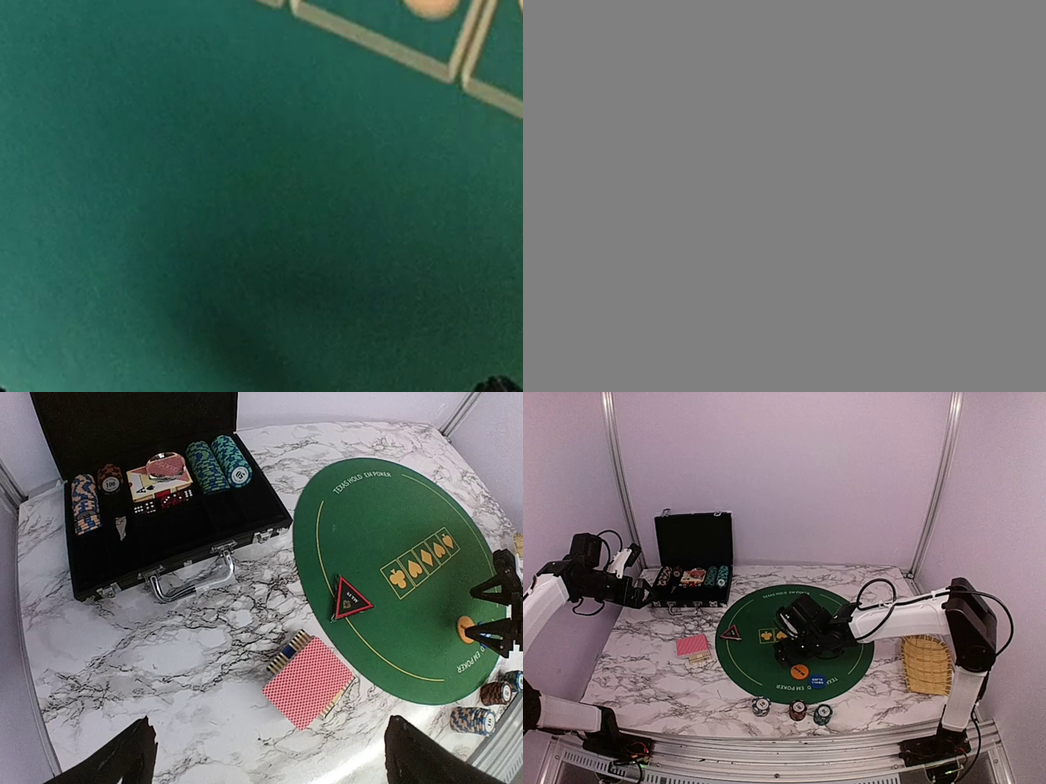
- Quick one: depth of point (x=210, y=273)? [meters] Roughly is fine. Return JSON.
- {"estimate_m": 0.14}
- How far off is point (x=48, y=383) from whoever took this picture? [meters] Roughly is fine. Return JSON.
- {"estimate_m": 0.14}
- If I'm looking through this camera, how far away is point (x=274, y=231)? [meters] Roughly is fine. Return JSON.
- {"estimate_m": 0.14}
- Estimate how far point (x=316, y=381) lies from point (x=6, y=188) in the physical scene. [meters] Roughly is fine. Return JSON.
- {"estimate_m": 0.09}
